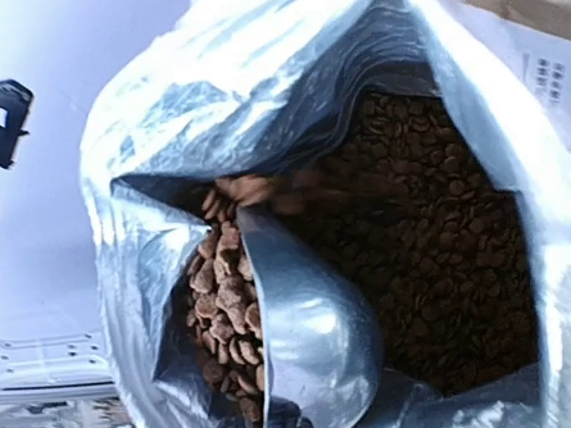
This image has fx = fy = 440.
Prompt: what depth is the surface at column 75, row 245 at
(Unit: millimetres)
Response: 662 mm

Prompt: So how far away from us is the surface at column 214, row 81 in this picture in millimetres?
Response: 102 mm

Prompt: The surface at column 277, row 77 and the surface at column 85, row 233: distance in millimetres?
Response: 658 mm

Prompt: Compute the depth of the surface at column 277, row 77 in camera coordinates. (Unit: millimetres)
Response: 101 mm

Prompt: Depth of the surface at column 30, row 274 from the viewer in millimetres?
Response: 627 mm

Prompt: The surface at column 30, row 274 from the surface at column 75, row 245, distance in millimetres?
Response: 93 mm

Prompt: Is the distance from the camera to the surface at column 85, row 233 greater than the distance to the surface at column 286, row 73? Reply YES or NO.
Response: YES

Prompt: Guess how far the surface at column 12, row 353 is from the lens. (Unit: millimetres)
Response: 452 mm

